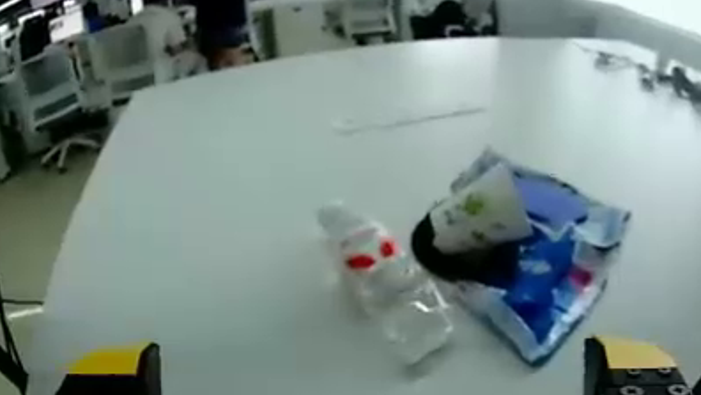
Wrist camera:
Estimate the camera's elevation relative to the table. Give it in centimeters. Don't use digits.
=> Twenty-six centimetres
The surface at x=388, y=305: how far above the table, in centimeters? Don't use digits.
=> Three centimetres
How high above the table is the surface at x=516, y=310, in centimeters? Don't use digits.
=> Three centimetres
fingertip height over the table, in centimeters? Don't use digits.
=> Fifteen centimetres
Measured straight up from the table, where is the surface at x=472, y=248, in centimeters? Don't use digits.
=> Three centimetres
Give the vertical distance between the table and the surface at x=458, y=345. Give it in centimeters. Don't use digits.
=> Zero centimetres
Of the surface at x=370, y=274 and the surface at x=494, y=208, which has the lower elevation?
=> The surface at x=370, y=274
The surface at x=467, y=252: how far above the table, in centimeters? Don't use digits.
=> Two centimetres
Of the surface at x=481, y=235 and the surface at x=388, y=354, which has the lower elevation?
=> The surface at x=388, y=354
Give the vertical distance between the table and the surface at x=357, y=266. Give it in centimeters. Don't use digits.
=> Five centimetres
